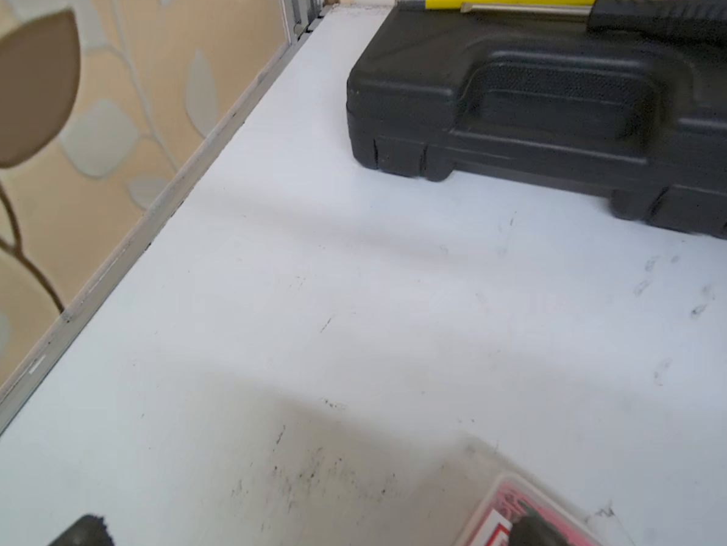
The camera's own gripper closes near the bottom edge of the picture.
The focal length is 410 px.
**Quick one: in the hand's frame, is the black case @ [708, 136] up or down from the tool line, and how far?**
Up: 0.070 m

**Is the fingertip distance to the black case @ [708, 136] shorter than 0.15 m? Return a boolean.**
False

